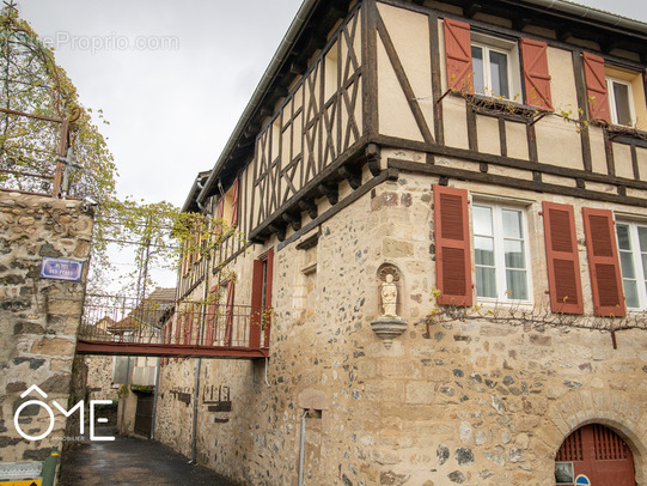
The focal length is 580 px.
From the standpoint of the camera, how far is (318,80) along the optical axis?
27.6 ft

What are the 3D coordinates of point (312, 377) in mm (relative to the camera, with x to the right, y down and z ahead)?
(-142, 1784, 7641)

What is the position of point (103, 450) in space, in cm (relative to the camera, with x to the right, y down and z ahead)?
(-636, 600, 1676)

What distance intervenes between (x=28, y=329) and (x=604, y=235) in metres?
6.68

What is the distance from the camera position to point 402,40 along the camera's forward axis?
270 inches

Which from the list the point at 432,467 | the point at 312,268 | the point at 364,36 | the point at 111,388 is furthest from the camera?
the point at 111,388

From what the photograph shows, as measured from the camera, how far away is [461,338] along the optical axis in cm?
610

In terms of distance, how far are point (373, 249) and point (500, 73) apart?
311cm

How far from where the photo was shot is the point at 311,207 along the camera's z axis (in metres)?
8.30

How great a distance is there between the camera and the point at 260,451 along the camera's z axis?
30.5 feet

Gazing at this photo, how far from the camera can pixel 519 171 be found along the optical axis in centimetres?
691

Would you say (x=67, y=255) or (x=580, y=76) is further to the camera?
(x=580, y=76)

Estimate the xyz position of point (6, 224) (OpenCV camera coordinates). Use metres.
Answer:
(-3.35, -0.20, 6.15)

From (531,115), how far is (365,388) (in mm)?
3889

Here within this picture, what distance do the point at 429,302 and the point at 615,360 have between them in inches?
97.3

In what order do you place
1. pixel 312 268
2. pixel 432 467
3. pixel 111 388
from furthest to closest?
pixel 111 388
pixel 312 268
pixel 432 467

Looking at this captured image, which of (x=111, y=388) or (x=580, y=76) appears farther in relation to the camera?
(x=111, y=388)

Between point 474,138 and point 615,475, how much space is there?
13.8ft

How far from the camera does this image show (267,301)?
10.0 metres

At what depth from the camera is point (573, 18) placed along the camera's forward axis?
740 cm

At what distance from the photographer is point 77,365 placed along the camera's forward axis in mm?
8975

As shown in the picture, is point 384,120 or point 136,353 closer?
point 384,120

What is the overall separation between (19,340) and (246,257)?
5.87 m
